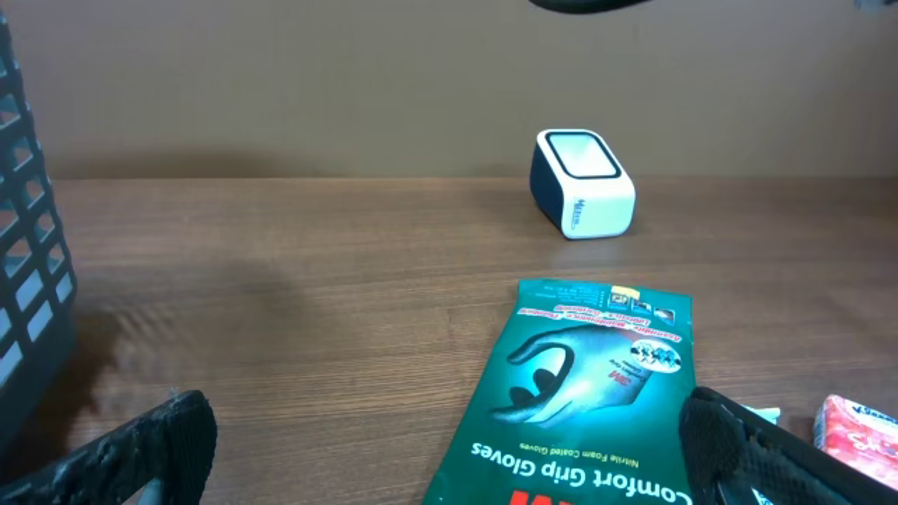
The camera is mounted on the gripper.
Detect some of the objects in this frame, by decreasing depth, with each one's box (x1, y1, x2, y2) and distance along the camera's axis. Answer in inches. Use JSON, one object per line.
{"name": "green glove package", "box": [424, 279, 696, 505], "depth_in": 10.9}
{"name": "gray plastic basket", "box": [0, 13, 76, 452], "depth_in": 10.4}
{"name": "pink package", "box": [814, 396, 898, 490], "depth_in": 10.1}

